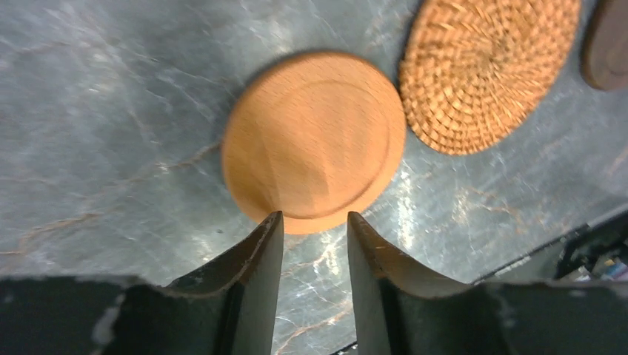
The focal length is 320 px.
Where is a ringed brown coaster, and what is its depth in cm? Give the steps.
Pixel: (315, 134)
Edges: (231, 193), (395, 90)
Apparent span = √((395 − 231)² + (193 − 90)²) = 194 px
True span ≈ 8.6 cm
Distance = focal length × true span ÷ apparent span = 320 × 8.6 ÷ 194 = 14.2 cm
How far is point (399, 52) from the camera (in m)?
0.144
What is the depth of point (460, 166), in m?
0.200
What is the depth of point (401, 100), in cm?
15.3
